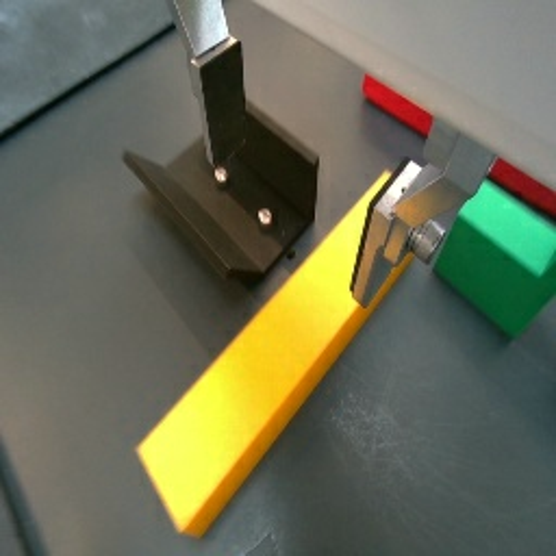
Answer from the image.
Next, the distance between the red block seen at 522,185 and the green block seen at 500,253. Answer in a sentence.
The distance is about 3.7 inches.
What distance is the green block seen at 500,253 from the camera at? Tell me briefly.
Roughly 7.8 inches.
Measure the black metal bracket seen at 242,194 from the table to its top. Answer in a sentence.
It's 5.0 inches tall.
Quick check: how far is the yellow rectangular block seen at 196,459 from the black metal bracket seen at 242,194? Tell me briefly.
Roughly 6.3 inches in a straight line.
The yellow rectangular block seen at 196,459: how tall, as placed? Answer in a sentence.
It stands 1.5 inches high.
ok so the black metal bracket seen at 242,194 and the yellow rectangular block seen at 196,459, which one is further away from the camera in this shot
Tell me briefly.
The black metal bracket, I'd say.
